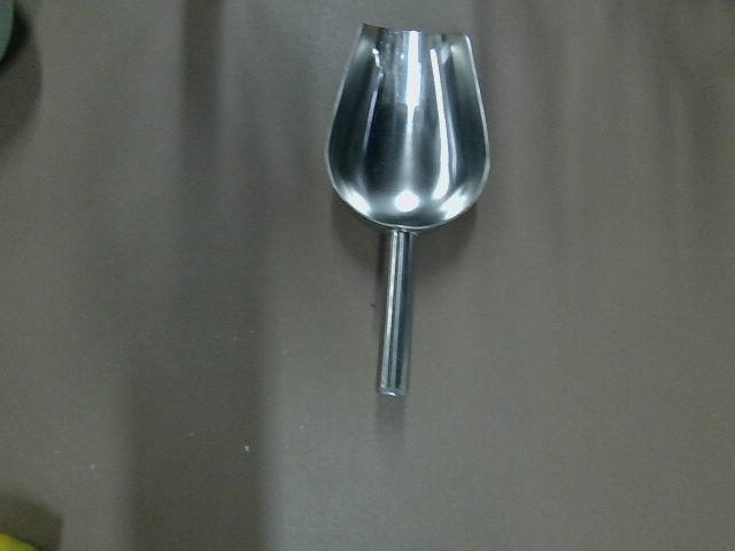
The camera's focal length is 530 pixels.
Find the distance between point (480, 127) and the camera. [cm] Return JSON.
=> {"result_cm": 32.2}
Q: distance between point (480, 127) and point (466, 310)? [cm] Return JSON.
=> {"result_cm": 11.6}
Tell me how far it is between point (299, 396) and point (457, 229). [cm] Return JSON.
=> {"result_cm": 15.1}
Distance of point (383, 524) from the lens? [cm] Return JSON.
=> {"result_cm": 34.1}
